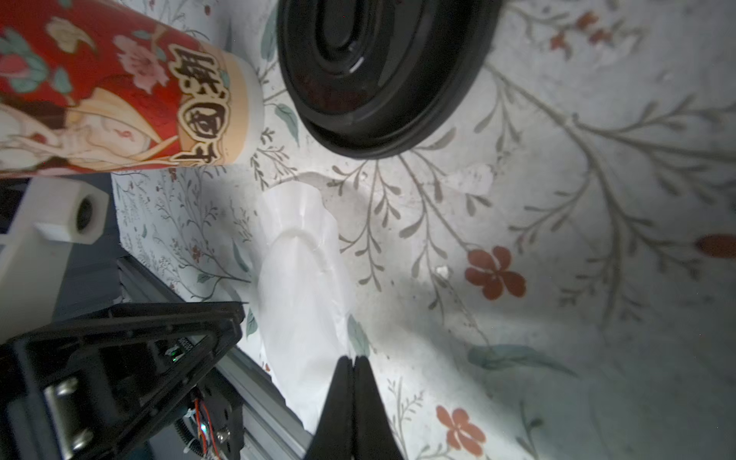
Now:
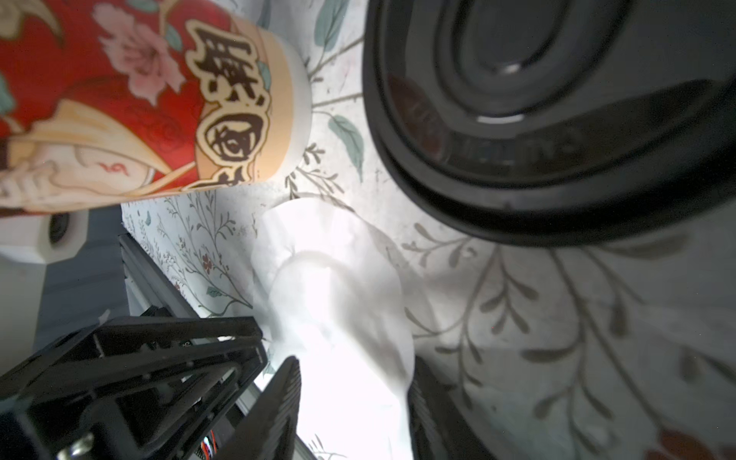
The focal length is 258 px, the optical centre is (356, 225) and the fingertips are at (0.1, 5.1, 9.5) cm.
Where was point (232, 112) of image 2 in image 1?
[202, 101]
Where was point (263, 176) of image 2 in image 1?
[230, 154]
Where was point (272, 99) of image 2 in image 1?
[231, 94]
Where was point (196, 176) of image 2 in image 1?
[179, 147]
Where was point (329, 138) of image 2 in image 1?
[276, 121]
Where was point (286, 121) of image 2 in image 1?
[243, 110]
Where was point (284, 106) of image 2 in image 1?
[241, 99]
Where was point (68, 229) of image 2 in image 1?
[91, 219]
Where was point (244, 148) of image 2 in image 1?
[212, 128]
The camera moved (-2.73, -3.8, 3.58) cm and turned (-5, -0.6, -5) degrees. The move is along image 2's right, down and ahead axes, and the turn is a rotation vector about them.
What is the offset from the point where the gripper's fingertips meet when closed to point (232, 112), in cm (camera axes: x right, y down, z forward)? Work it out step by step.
Match in image 1: (202, 101)
Lens distortion: small, but non-square pixels can throw off triangulation
Depth by eye ≈ 8.1 cm
Right of the camera ≈ -3.9 cm
Down from the camera ≈ -3.3 cm
Offset = (right, down, depth) − fingertips = (-3.9, -3.3, 8.1) − (0.1, 5.1, 9.5) = (-4.0, -8.4, -1.4) cm
Between the fingers? no
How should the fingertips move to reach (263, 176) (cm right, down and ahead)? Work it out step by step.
Match in image 1: (230, 154)
Lens distortion: small
With the camera's turn undone = (230, 154) rotated by (5, 0.6, 5) degrees = (237, 119)
Parallax in y = 119 − 176 = -57 px
Pixels from centre = 119 − 225 = -106 px
Depth = (focal length × move down − pixels from centre × move ahead) / parallax = (258 × (-3.8) − (-106) × 3.58) / (-57) = (-980.4 − (-379.48)) / (-57) = -600.92 / (-57) = 10.5 cm
Right of the camera = (x − centre x) × depth / focal length = (263 − 356) × 10.5 / 258 = -3.8 cm
Down from the camera = (y − centre y) × depth / focal length = (176 − 225) × 10.5 / 258 = -2.0 cm
Offset = (right, down, depth) − fingertips = (-3.8, -2.0, 10.5) − (0.1, 5.1, 9.5) = (-3.9, -7.1, 1.0) cm
Between the fingers? no
